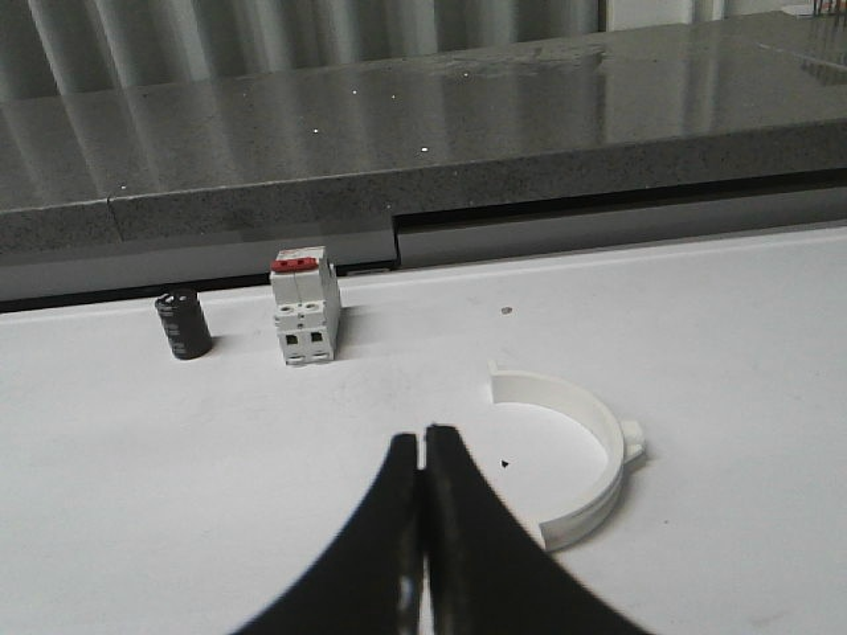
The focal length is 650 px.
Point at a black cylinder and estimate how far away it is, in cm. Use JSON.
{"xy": [178, 307], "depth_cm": 47.5}
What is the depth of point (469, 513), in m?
0.084
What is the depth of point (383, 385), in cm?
44.0
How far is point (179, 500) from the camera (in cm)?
36.7
